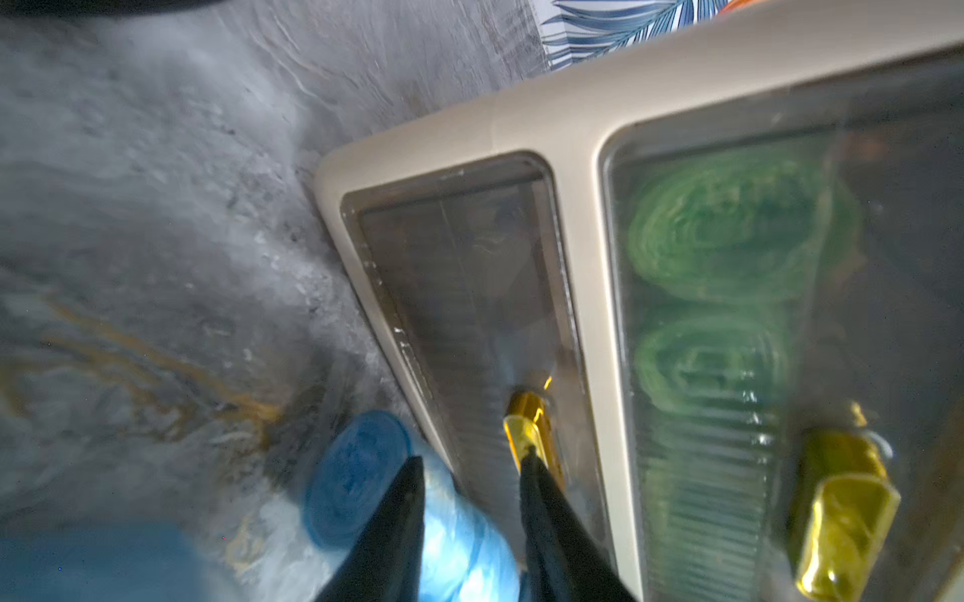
fingertip advance needed to reach the gold handle at [527, 423]:
0.9 cm
left-right and up-down from the tool axis to the gold handle at [527, 423]:
right 1.5 cm, up 1.0 cm
